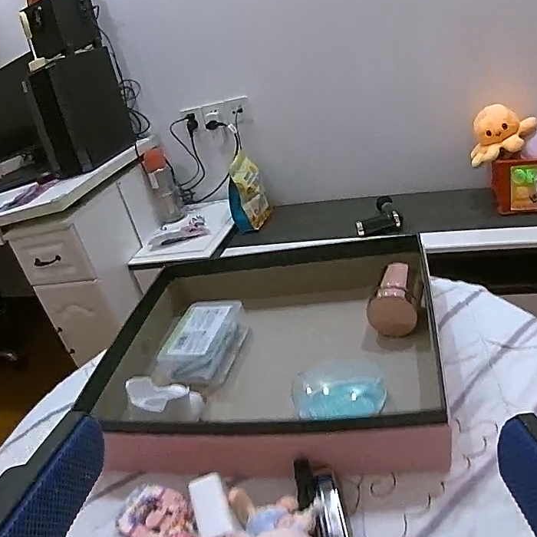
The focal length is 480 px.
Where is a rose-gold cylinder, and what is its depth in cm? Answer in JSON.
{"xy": [394, 299], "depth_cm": 39.3}
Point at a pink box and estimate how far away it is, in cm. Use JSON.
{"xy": [277, 449], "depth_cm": 29.6}
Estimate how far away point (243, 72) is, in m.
1.380
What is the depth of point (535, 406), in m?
0.306
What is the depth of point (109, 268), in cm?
132.1
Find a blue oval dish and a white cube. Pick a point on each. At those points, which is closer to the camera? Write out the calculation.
Blue oval dish: at (339, 388), depth ~ 35.9 cm
White cube: at (209, 504), depth ~ 26.5 cm
Depths: 26.5 < 35.9
Answer: white cube
